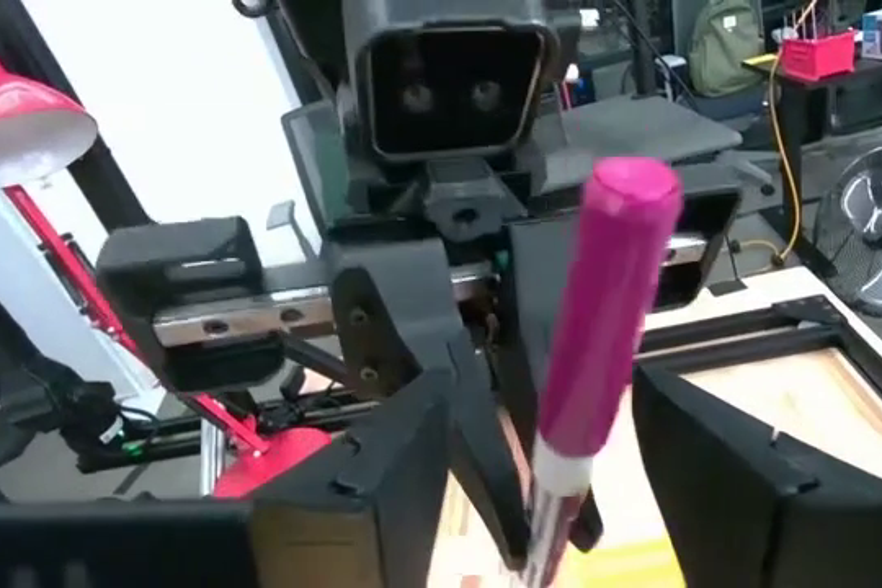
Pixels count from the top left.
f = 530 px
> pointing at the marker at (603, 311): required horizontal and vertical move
0.3 cm right, then 2.9 cm up
